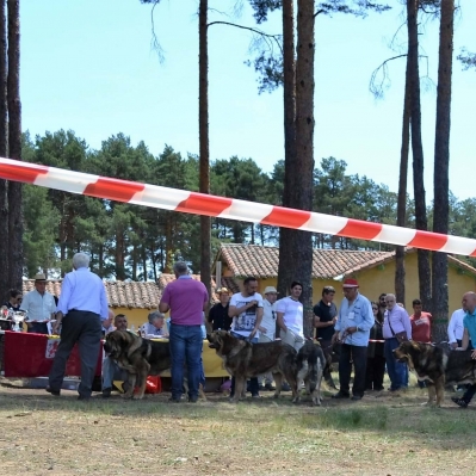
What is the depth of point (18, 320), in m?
15.539
